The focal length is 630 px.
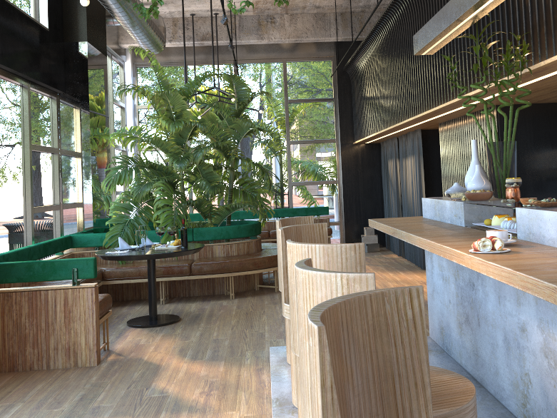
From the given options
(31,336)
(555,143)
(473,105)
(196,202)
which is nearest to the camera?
(473,105)

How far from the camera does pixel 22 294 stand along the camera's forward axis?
5.16 m

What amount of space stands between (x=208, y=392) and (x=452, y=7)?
296 centimetres

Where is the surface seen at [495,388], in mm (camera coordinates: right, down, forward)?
(1189, 977, 3516)

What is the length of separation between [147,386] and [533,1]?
12.2ft

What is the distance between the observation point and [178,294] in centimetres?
808

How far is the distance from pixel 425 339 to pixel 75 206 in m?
7.21

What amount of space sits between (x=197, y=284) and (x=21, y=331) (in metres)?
3.08

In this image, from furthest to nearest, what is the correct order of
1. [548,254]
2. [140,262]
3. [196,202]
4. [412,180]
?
[412,180], [196,202], [140,262], [548,254]

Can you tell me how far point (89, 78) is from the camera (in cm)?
810

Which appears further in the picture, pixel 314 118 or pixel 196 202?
pixel 314 118

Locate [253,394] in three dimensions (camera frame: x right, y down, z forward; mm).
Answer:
(-157, 1204, 4276)

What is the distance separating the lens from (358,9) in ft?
36.9

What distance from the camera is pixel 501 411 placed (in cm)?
332

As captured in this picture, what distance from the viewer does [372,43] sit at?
374 inches

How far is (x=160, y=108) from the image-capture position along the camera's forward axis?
8694 mm

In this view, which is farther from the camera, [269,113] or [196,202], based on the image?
[269,113]

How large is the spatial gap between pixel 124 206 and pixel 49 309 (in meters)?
3.06

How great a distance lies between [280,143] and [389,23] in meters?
4.59

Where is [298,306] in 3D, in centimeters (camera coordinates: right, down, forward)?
(6, 30, 199)

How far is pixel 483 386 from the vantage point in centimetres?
370

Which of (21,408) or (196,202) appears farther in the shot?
(196,202)

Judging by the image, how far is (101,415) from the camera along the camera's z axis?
13.4ft
